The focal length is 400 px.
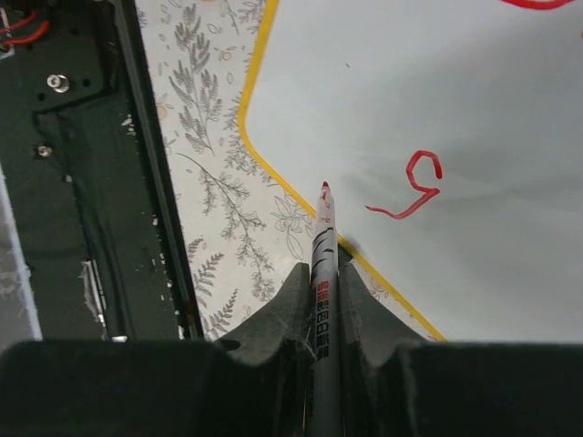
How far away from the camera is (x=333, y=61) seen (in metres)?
0.184

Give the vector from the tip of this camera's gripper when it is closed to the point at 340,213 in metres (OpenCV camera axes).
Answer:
(0.017, -0.023, 0.093)

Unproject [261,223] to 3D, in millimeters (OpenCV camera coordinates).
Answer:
(-21, 4, 295)

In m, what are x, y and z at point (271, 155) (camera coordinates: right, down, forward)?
(-0.012, -0.040, 0.254)

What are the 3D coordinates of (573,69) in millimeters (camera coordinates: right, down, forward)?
(92, -49, 120)

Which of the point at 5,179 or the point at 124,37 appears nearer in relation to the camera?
the point at 124,37

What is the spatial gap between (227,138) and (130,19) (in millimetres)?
122

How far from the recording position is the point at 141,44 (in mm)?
313

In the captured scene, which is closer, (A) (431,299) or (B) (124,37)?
(A) (431,299)

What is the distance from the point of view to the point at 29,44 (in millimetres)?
327

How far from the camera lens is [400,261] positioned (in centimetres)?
22.9

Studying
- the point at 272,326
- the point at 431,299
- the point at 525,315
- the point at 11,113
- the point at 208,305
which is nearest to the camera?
the point at 272,326

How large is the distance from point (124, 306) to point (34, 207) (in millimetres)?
109

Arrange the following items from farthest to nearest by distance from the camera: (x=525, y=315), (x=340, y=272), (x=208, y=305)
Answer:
(x=208, y=305) > (x=525, y=315) > (x=340, y=272)

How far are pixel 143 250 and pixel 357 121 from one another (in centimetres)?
20.7

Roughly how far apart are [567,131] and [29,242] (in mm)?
374

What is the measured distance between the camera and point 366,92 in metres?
0.181

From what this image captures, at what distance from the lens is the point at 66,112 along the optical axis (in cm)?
32.7

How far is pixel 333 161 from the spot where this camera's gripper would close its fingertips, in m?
0.089

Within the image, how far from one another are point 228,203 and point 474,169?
18.6cm

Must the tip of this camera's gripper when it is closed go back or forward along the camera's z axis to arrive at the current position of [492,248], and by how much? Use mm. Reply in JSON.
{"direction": "forward", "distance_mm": 31}

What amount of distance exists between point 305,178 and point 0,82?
273mm

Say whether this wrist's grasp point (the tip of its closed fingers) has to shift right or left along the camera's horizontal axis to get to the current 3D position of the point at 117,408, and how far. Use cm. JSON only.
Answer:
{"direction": "left", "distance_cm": 2.7}

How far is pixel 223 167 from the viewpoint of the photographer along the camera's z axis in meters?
0.301

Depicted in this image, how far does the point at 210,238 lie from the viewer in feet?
1.001

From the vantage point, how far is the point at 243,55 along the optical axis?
0.964ft

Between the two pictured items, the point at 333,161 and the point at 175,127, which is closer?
the point at 333,161
